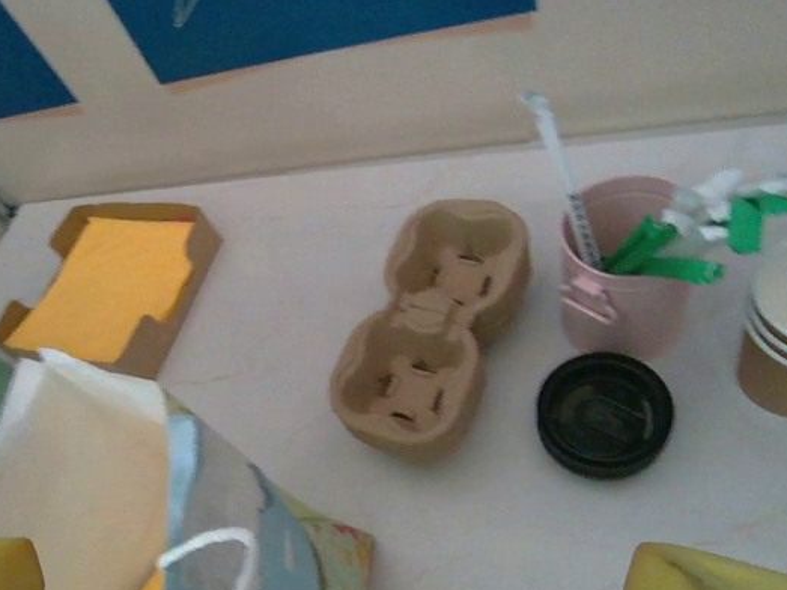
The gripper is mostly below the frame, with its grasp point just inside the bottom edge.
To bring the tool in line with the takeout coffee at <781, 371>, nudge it right.
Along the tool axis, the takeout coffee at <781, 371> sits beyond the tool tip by 0.250 m.
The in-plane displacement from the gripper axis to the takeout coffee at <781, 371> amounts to 0.275 m to the right and 0.095 m down.
